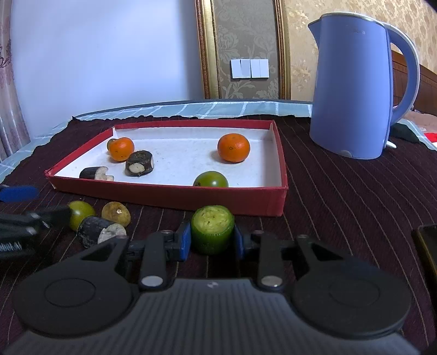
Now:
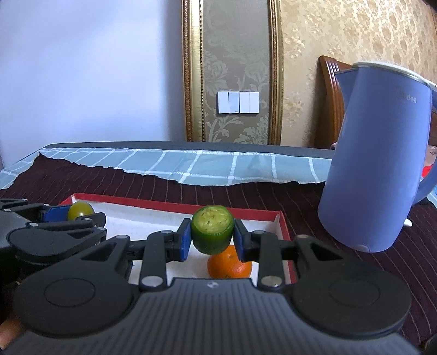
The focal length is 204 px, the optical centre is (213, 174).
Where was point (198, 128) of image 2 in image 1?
[215, 91]
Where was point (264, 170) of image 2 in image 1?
[268, 111]
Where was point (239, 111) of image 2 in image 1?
[251, 76]
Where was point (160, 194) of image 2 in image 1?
hidden
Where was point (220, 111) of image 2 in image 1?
[234, 76]
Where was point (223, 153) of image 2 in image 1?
[235, 103]
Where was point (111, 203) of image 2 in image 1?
[146, 127]
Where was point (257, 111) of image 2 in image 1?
[267, 75]
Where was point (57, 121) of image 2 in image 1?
[84, 94]
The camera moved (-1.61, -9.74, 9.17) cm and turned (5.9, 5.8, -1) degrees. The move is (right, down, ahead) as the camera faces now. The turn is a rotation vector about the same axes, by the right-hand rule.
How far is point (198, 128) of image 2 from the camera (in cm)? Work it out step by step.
In image 1: (215, 91)
Lens distortion: too large to triangulate
Depth ≈ 79.7 cm
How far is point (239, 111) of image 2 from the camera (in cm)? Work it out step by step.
In image 1: (251, 76)
Lens distortion: too large to triangulate
Depth ≈ 79.7 cm
